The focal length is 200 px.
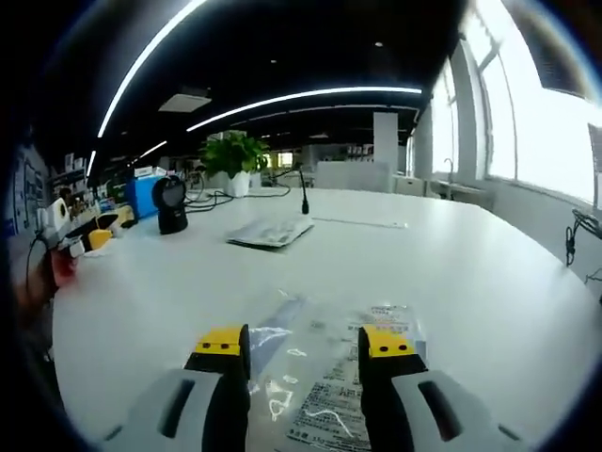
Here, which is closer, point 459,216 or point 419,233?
point 419,233

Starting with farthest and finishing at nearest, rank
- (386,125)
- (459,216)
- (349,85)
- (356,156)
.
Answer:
1. (356,156)
2. (386,125)
3. (349,85)
4. (459,216)

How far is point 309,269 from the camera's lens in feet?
0.845

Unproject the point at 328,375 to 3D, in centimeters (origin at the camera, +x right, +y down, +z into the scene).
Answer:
(1.1, 9.9, 11.3)

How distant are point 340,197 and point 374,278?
1.894 ft

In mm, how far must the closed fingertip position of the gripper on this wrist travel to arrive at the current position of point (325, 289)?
87

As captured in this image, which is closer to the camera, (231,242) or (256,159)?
(231,242)

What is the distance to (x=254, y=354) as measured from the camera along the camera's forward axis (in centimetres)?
13.0

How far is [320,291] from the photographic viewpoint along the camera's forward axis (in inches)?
8.35

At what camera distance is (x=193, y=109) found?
3264mm

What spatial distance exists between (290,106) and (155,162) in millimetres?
4577

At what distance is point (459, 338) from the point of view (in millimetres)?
123

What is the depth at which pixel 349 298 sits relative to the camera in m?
0.197

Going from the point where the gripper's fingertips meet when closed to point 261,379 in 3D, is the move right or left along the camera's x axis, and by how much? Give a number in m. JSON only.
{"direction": "left", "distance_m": 0.047}

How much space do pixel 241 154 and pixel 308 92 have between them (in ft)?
11.890

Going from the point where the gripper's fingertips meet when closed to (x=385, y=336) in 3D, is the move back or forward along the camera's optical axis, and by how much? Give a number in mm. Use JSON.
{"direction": "back", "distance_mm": 42}

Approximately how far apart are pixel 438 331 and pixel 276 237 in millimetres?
278

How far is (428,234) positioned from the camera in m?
0.369

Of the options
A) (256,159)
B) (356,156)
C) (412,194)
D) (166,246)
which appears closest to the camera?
(166,246)

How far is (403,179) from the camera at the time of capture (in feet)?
8.447

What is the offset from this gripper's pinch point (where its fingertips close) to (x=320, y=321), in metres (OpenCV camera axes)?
(-0.004, 0.024, 0.040)

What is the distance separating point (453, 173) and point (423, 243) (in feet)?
8.360

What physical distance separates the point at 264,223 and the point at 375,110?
5.426 meters

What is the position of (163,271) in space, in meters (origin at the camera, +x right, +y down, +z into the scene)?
(-0.229, 0.059, 0.239)

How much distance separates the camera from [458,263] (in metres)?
0.248

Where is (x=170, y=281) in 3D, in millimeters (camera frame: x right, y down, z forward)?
(-195, 66, 218)

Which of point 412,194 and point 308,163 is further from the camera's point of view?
point 308,163
